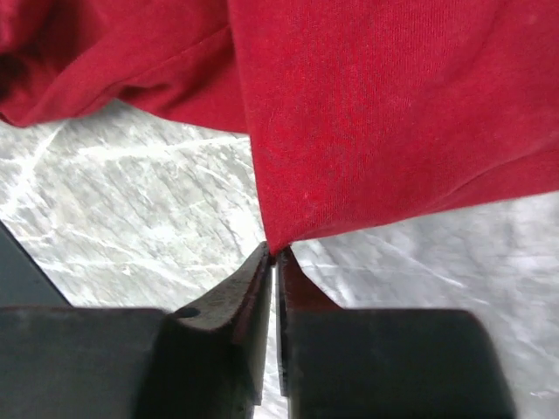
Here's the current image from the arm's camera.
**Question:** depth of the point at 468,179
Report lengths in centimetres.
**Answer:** About 14 centimetres from the camera.

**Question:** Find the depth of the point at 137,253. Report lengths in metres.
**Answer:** It's about 0.22 metres away.

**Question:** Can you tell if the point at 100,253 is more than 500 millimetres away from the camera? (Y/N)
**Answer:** N

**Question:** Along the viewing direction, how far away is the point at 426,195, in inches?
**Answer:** Its depth is about 6 inches.

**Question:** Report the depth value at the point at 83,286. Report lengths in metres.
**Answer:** I'd say 0.25 metres.

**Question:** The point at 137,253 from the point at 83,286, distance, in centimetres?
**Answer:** Just about 7 centimetres.

